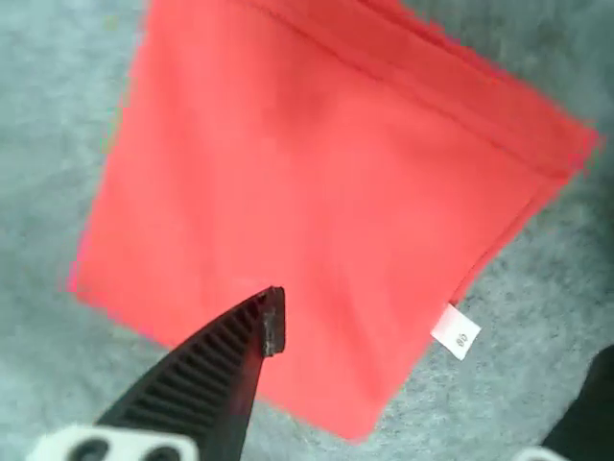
distance camera to the small white tag @ x=457, y=332 = 8 inches
distance camera to the surface at x=394, y=185 = 7 inches
the surface at x=330, y=407 to the small white tag @ x=457, y=332 straight line = 3 inches
range to the surface at x=330, y=407 = 9 inches
